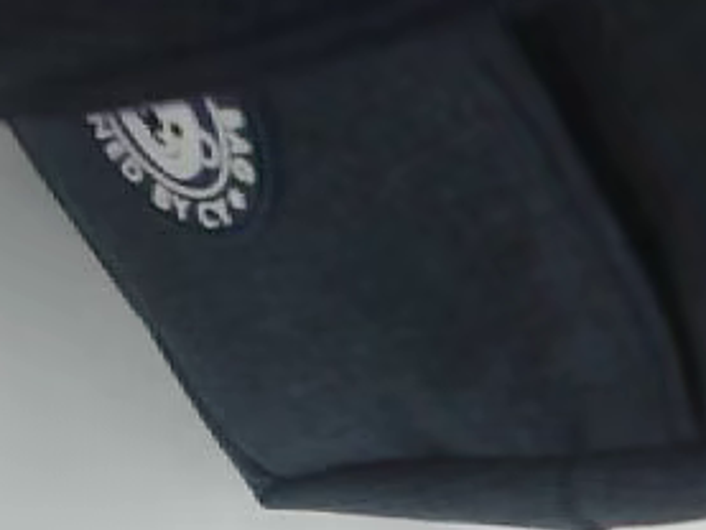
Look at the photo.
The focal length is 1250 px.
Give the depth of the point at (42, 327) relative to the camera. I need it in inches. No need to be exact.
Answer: That's 9 in.
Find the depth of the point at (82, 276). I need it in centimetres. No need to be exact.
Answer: I'd say 24 cm.
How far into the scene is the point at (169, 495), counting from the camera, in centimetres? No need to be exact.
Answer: 24 cm from the camera.
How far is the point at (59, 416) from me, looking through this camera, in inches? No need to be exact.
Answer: I'd estimate 9 in.
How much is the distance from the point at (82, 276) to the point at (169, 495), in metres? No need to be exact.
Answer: They're about 0.04 m apart.
